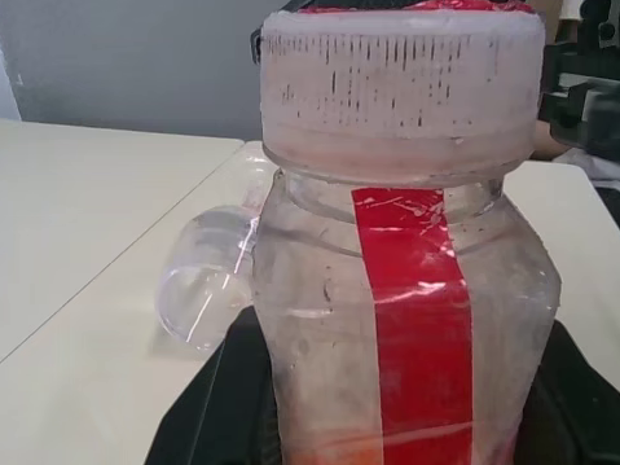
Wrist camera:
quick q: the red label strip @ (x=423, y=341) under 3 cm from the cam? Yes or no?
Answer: No
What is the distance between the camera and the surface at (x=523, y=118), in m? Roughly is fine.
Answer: About 0.06 m
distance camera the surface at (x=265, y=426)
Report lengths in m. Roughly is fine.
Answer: About 0.06 m
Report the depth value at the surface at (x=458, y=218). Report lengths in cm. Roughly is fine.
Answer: About 6 cm
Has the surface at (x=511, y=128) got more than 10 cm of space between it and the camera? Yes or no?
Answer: No
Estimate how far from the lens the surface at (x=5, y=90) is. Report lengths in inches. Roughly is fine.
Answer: About 32 in
